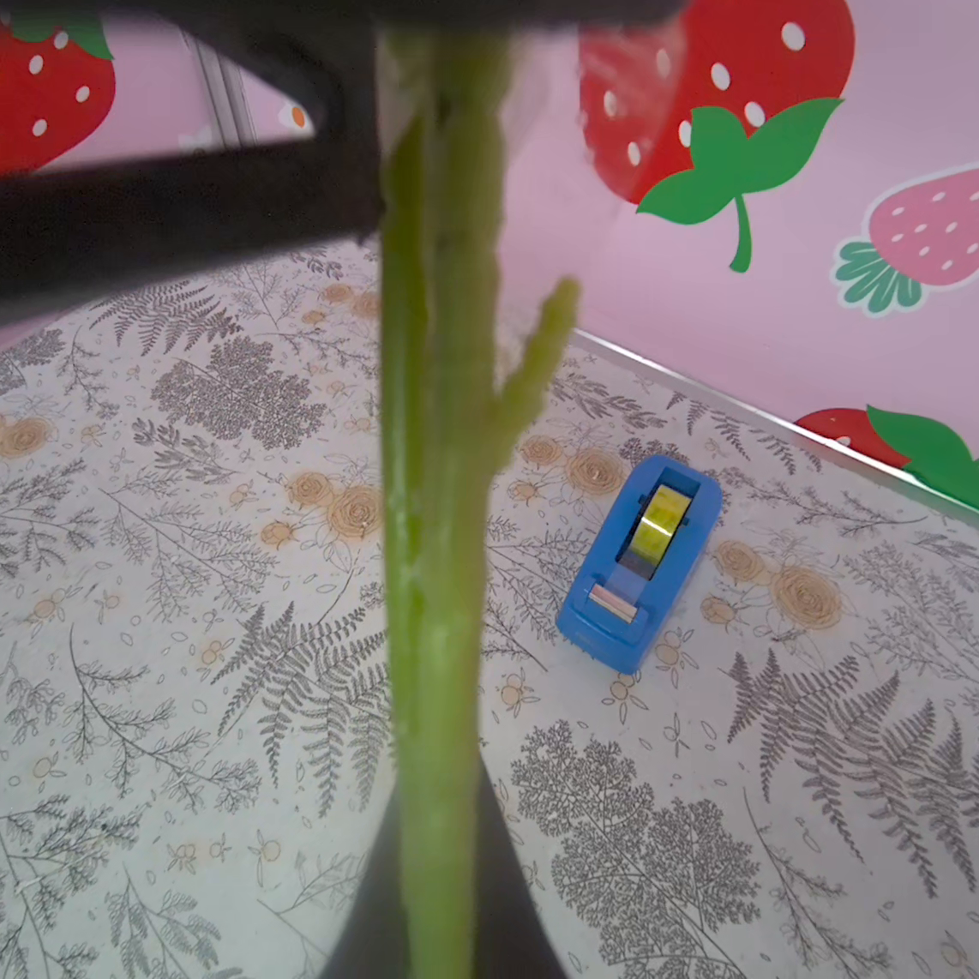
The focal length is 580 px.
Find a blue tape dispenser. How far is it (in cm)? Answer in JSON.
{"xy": [667, 509], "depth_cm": 32.9}
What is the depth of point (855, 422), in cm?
43.5
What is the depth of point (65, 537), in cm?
40.0
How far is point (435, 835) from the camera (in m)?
0.07
